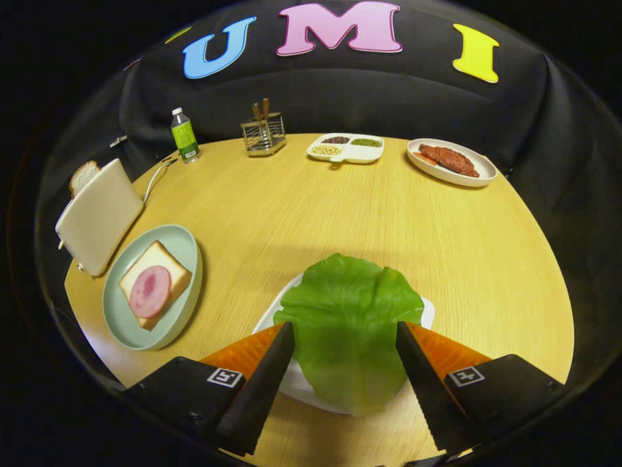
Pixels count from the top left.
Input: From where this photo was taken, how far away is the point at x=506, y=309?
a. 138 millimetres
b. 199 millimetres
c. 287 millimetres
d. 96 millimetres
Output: a
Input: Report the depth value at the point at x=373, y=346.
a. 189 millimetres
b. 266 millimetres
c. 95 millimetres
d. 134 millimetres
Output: d
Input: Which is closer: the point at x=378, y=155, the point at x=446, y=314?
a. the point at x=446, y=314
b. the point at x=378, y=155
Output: a
